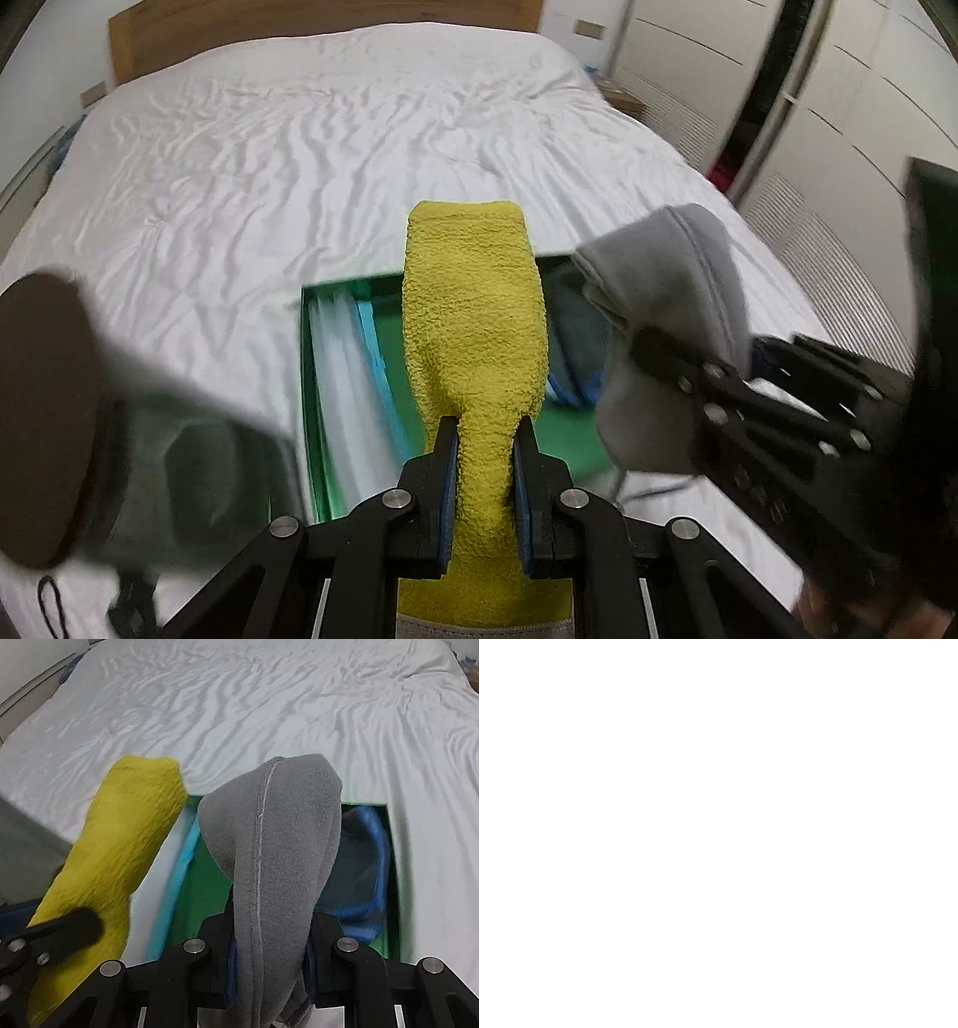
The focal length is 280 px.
1. Tell me how far it is between the white bed @ (287,690) and the grey sock @ (274,828).
A: 635 mm
B: 1209 mm
A
2. Please tell me the depth of the white bed @ (287,690) as seen from the camera.
A: 939 mm
B: 262 mm
C: 401 mm
D: 614 mm
D
3. What's the straight distance from the spot at (259,709) over to the spot at (84,798)?
A: 399 mm
B: 210 mm
A
4. Quick one: depth of the grey sock @ (274,828)?
A: 51 mm
B: 90 mm
B
5. distance camera the spot at (441,665)
A: 1467 mm
B: 673 mm
C: 141 mm
D: 308 mm
B
6. What's the range from the camera to the spot at (334,721)?
A: 501 mm
B: 707 mm
C: 355 mm
A
7. Between the spot at (361,852) and the spot at (285,808), what's the distance?
A: 105 mm
B: 221 mm
C: 464 mm
D: 50 mm
B
